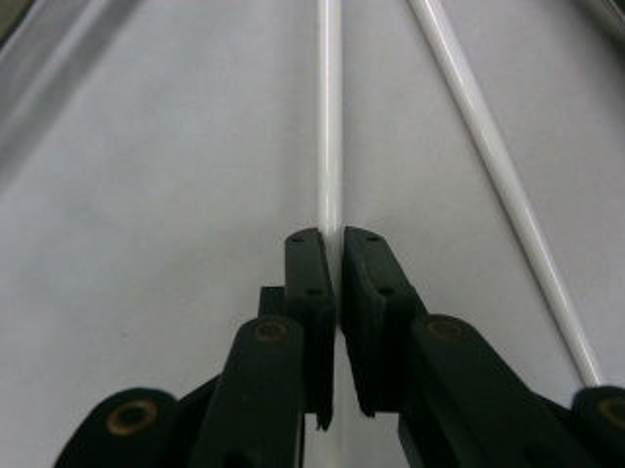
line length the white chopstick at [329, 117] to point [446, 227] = 2 inches
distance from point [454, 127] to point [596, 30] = 2 inches
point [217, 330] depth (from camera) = 5 inches
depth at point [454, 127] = 5 inches
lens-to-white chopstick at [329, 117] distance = 5 inches
